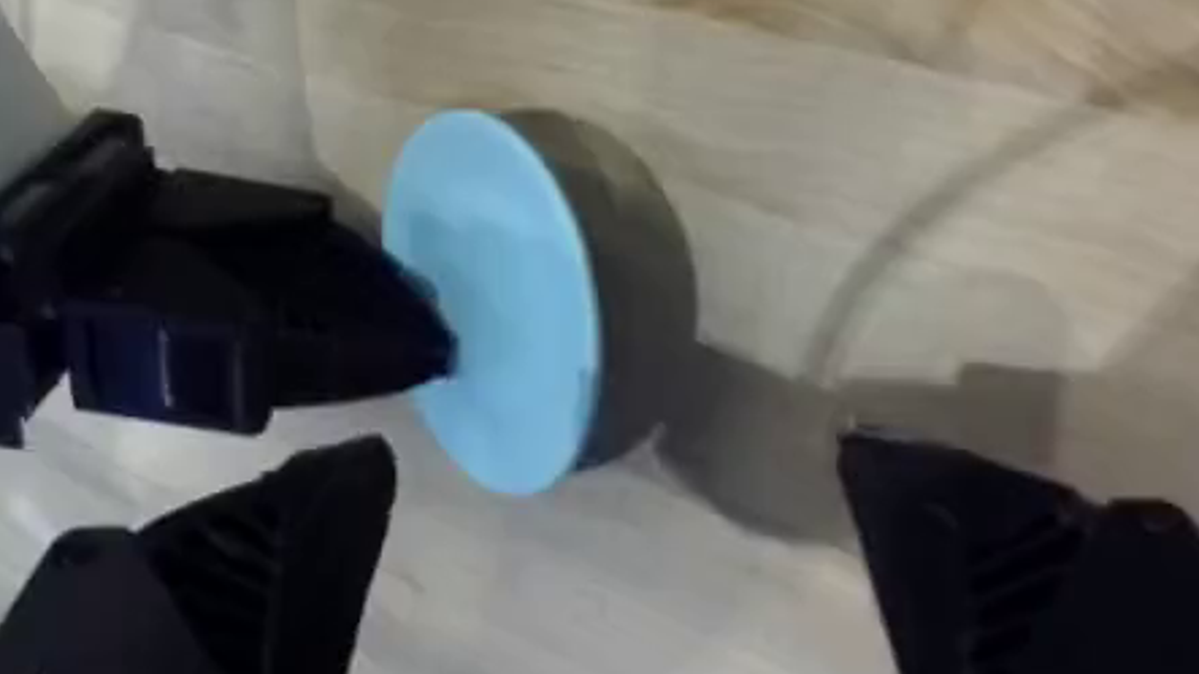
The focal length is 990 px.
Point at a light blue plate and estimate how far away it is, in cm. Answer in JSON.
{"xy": [480, 228], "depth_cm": 29.3}
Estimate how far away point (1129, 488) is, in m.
0.24
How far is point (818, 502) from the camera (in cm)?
28.4
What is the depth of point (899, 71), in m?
0.25
